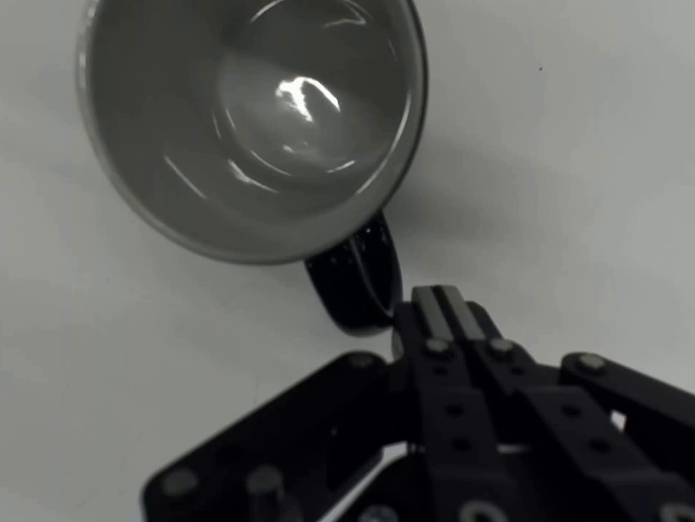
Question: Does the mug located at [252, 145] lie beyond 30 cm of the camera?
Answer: No

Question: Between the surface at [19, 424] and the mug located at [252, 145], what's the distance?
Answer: ~21.3 cm

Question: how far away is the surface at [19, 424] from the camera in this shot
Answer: ~29.1 cm

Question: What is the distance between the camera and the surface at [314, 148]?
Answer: ~21.3 cm

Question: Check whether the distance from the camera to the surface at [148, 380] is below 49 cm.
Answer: Yes

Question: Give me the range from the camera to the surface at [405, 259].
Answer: ~22.9 cm

